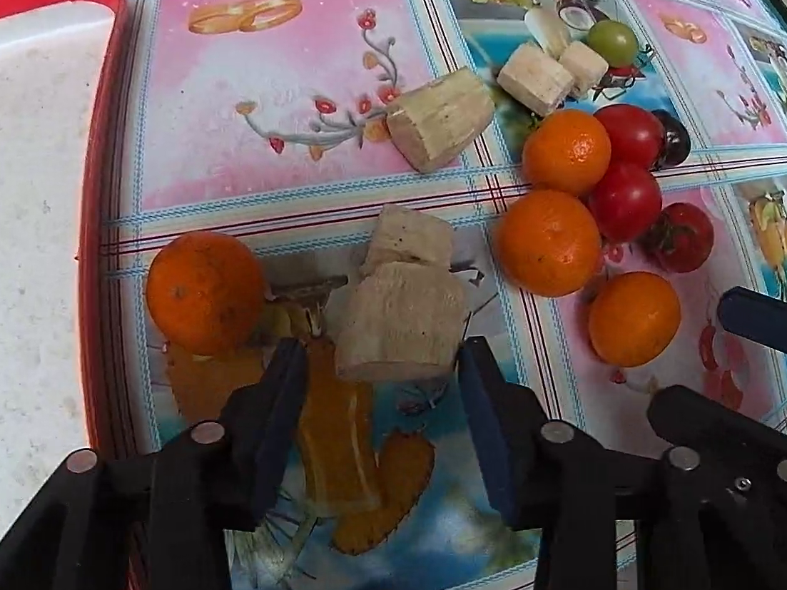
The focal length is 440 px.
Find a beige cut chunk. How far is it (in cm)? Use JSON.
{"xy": [437, 119], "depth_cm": 14.1}
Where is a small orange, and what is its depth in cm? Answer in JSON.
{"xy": [547, 241], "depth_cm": 12.9}
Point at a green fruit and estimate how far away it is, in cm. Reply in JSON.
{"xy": [611, 38], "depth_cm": 18.4}
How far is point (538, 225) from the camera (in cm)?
13.1
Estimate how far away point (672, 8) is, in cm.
24.0
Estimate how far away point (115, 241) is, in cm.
13.8
